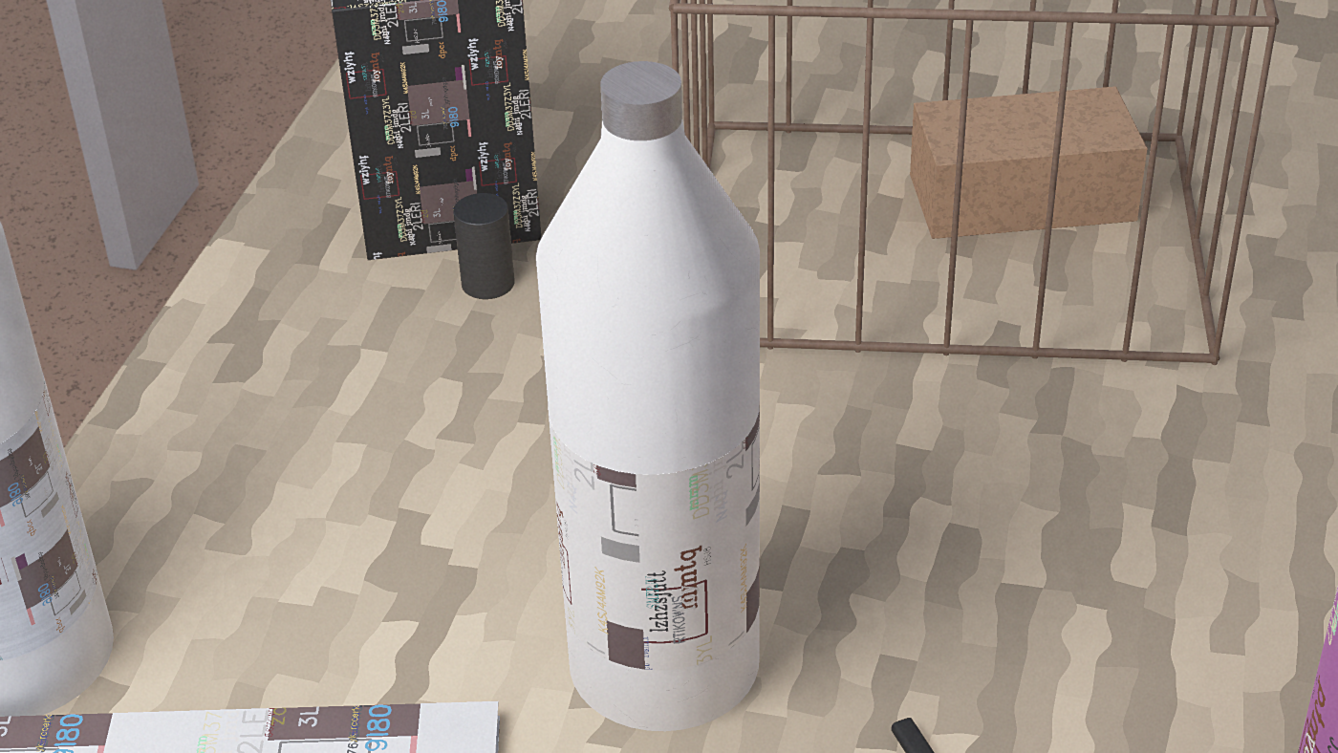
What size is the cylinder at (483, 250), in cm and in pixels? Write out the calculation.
Physical size ~ 5.9 cm
Edge pixels: (479, 193), (488, 298)
Apparent size = sqrt((488 - 479)**2 + (298 - 193)**2) = 105 px
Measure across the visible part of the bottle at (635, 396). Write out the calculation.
Physical size ~ 8.5 cm
Edge pixels: (548, 396), (759, 396)
Apparent size = 759 - 548 = 211 px
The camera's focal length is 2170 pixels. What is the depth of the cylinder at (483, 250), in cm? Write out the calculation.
Depth = focal length * physical size / apparent size = 2170 * 5.9 / 105 = 121.9 cm
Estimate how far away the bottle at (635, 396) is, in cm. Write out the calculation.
Depth = focal length * physical size / apparent size = 2170 * 8.5 / 211 = 87.4 cm
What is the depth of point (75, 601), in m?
0.969
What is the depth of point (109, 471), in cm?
111.1
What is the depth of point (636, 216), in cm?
81.1
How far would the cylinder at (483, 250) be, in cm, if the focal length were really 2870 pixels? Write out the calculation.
Depth = focal length * physical size / apparent size = 2870 * 5.9 / 105 = 161.3 cm
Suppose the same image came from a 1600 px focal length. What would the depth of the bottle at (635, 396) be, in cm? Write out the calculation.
Depth = focal length * physical size / apparent size = 1600 * 8.5 / 211 = 64.5 cm
